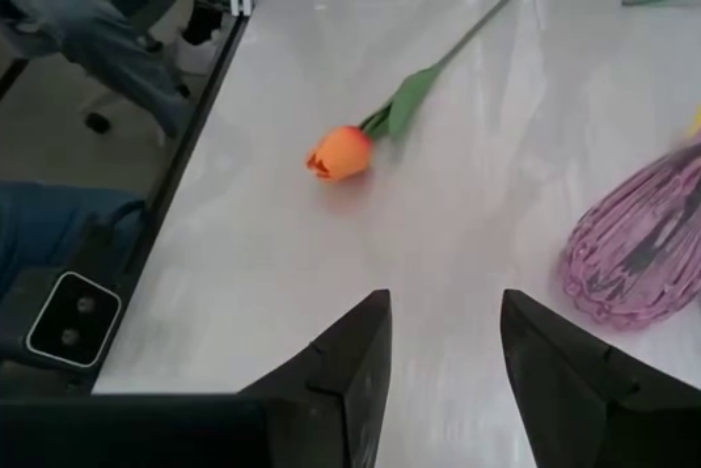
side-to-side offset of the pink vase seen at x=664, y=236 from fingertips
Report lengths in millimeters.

Just about 104 mm to the right.

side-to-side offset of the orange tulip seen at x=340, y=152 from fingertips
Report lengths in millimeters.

Just about 54 mm to the left.

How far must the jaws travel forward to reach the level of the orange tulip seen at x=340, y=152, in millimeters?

176 mm along the approach axis.

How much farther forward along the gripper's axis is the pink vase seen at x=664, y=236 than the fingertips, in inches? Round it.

About 3 in.

